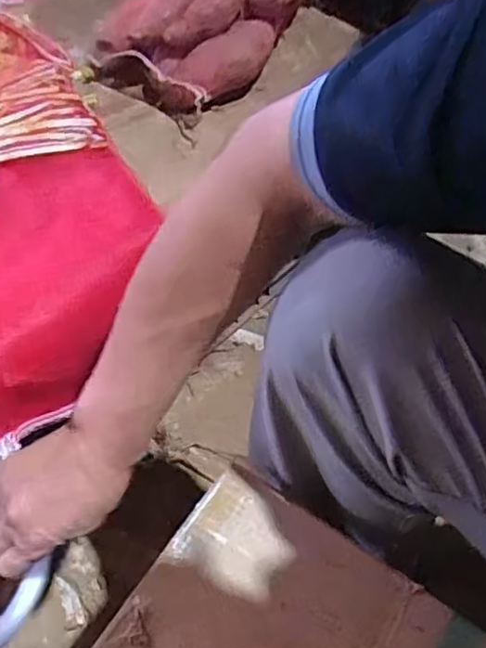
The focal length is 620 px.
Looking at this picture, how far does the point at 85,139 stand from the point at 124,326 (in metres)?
0.28

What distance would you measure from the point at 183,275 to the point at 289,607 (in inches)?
8.77

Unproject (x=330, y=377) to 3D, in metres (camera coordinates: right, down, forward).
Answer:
(0.048, 0.030, 0.350)

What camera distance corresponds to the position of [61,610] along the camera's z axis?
647mm

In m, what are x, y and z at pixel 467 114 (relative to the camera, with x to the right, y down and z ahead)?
(0.101, -0.094, 0.300)

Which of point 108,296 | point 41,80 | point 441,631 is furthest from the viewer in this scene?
point 41,80

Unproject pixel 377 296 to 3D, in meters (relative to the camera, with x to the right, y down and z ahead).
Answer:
(0.072, -0.014, 0.341)

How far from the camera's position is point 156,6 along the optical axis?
0.69 metres

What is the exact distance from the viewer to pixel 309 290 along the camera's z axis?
14.28 inches

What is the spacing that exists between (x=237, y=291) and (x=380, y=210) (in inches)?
4.74

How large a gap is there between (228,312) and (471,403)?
163 millimetres

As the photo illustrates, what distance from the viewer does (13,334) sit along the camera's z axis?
489 millimetres

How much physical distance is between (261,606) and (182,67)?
1.816 feet

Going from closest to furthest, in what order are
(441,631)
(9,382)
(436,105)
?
(436,105) → (441,631) → (9,382)

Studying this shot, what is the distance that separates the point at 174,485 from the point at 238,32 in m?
0.53

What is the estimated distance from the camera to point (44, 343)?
19.66 inches

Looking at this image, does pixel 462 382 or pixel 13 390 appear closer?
pixel 462 382

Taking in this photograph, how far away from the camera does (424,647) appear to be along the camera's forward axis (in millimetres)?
389

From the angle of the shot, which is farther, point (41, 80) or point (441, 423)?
point (41, 80)

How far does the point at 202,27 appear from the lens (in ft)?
2.22

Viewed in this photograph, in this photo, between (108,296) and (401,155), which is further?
(108,296)

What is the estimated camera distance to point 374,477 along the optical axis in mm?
398

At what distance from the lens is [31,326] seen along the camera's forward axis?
50.0cm
